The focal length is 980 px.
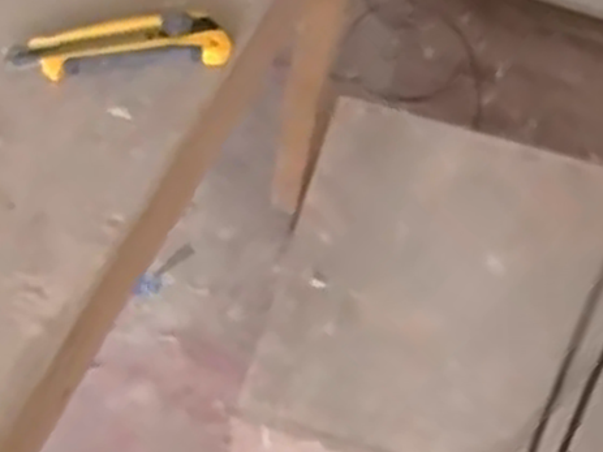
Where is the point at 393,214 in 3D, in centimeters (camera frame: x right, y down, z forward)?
(9.9, -1.3, 107.8)

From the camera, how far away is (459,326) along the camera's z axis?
102.1 cm

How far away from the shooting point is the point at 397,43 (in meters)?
1.640

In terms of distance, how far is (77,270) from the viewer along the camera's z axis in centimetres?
58.7

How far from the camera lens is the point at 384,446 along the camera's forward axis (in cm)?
95.5

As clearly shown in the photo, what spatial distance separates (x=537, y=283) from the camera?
1.046 meters

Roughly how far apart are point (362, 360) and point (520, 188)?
268 mm

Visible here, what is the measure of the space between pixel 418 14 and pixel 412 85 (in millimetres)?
118

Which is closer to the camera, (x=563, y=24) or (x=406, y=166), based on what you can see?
(x=406, y=166)

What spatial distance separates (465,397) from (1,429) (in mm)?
550

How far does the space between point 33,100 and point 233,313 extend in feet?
2.655

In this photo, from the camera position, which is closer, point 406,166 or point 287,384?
point 287,384

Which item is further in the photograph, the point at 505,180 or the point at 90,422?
the point at 90,422

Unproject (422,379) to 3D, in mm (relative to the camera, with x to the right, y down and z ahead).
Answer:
(118, 152, 989)

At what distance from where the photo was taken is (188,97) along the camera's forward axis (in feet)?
2.123

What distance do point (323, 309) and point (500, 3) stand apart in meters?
0.826

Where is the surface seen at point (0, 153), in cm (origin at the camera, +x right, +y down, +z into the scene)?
(-19.5, -4.7, 61.5)

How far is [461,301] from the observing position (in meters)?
1.036

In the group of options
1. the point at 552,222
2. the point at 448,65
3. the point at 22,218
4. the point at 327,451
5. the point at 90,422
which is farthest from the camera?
the point at 448,65

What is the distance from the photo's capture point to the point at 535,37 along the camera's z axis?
1.654 meters

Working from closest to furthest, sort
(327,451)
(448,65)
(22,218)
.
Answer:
(22,218), (327,451), (448,65)

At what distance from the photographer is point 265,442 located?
1003mm

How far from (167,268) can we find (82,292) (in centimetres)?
87.6
